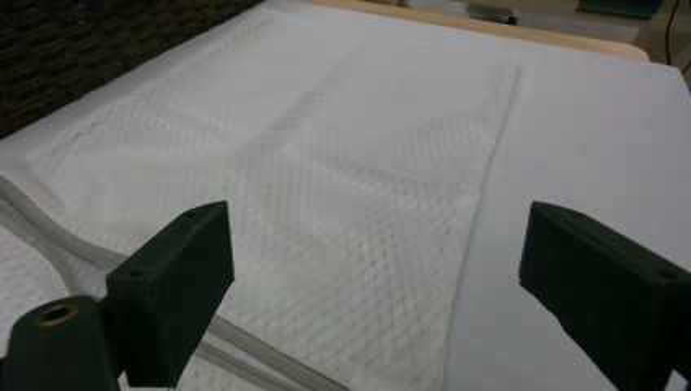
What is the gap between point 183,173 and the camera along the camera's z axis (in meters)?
0.22

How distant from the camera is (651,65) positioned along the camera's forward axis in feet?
1.05

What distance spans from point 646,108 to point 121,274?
0.36 meters

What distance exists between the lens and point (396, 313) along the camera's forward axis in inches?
6.30

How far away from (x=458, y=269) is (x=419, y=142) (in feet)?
0.33

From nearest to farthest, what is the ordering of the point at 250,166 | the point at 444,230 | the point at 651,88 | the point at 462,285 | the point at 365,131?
1. the point at 462,285
2. the point at 444,230
3. the point at 250,166
4. the point at 365,131
5. the point at 651,88

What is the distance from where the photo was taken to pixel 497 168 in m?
0.23

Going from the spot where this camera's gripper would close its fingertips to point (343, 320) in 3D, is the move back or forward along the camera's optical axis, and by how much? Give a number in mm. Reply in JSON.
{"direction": "forward", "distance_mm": 46}

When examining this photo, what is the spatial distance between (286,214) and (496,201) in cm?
12.2

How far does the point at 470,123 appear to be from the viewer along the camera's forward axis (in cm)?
25.9

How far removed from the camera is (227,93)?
28.5 cm

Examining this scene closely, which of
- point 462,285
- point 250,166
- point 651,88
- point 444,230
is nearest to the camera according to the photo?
point 462,285

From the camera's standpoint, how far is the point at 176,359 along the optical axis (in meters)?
0.07

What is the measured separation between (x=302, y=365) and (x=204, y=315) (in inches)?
3.09

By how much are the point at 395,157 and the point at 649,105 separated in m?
0.22

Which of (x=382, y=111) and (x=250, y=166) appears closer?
(x=250, y=166)

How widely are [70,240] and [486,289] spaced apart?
0.21 meters

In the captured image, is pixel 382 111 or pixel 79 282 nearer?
pixel 79 282

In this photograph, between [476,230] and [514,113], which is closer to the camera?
[476,230]

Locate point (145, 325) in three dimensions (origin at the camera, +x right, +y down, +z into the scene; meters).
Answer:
(-0.035, 0.023, 0.063)

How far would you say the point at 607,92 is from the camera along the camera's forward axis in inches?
11.40

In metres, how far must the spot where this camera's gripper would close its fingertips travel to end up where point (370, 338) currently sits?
0.07

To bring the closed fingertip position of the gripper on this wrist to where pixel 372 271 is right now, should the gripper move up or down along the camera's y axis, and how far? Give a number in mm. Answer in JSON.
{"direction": "down", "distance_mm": 31}

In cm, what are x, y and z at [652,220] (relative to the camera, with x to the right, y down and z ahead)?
(17.3, 1.4, 19.7)

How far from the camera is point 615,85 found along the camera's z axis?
298 millimetres

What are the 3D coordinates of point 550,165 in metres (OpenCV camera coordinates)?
(0.133, -0.019, 0.229)

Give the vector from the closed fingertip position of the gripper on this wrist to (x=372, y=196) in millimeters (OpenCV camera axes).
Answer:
(7, -6, 97)
